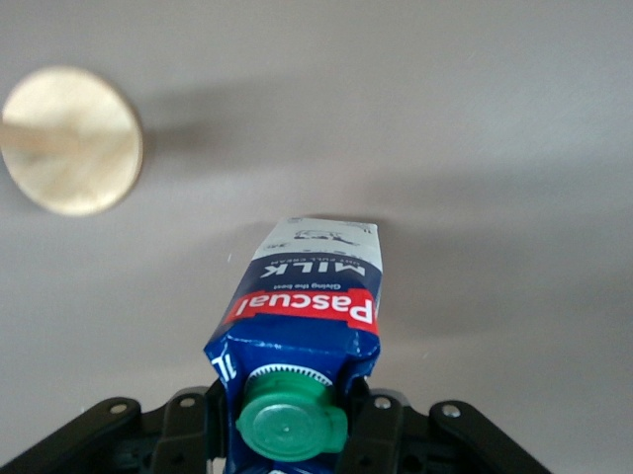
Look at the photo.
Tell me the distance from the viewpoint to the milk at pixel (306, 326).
about 12.9cm

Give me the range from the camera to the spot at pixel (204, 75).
about 33.4cm

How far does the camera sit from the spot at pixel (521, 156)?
about 33.7cm

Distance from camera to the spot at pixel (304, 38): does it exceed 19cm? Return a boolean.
true

